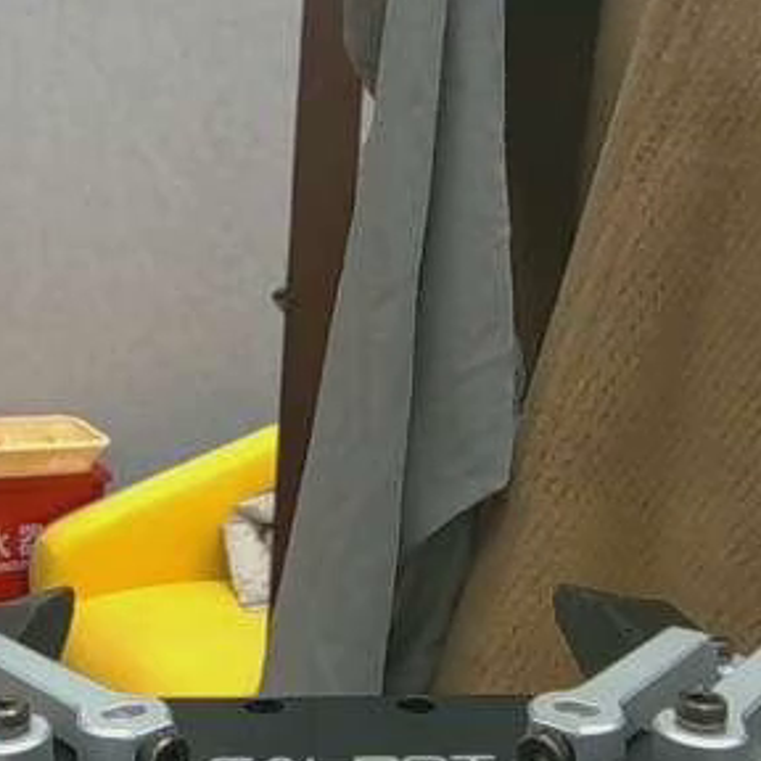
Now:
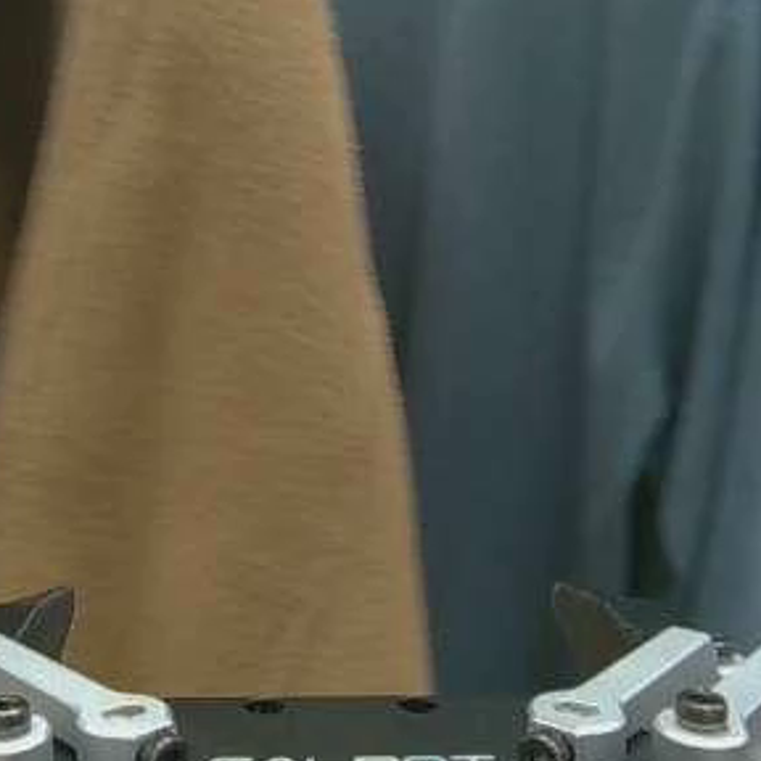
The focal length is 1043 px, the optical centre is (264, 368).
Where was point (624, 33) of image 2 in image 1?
out of view
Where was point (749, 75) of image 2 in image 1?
out of view
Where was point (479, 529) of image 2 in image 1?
out of view
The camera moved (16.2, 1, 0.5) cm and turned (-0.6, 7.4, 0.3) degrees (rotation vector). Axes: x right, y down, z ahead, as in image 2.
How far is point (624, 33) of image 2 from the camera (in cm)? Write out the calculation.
In image 1: out of view, so can't triangulate
Estimated depth ≈ 43.6 cm
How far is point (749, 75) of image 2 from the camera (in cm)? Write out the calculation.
In image 1: out of view, so can't triangulate
Estimated depth ≈ 39.3 cm
